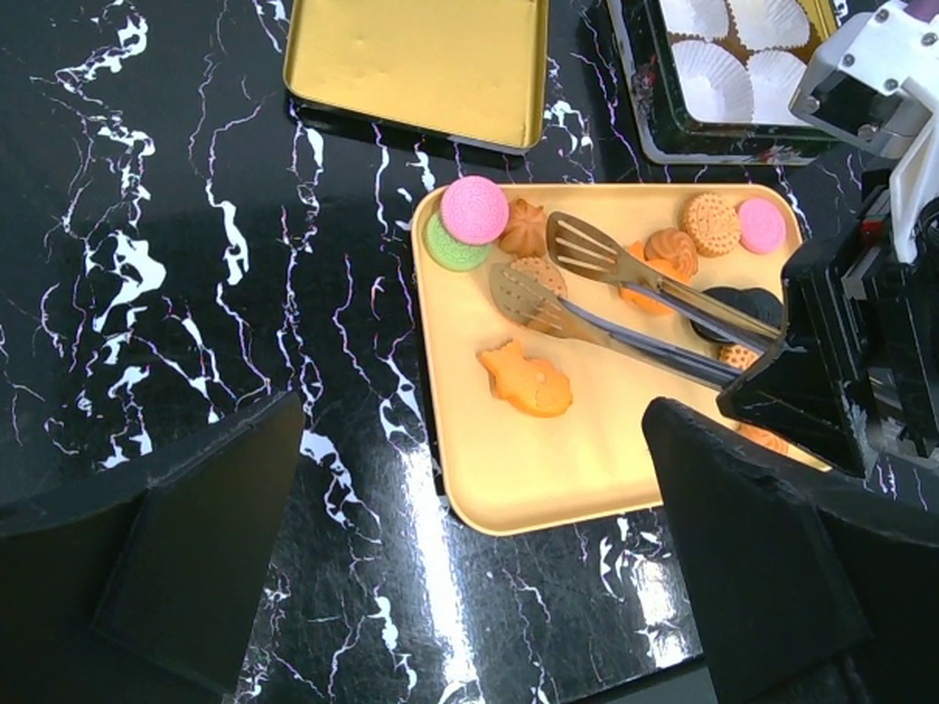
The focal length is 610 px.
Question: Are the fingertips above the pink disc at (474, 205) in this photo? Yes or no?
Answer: No

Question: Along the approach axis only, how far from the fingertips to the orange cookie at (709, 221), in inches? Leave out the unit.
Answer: 10.8

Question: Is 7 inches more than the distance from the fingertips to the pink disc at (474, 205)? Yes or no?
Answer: No

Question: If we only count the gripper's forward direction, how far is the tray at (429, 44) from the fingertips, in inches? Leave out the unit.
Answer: 13.9

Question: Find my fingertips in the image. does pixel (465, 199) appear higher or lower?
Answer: Higher

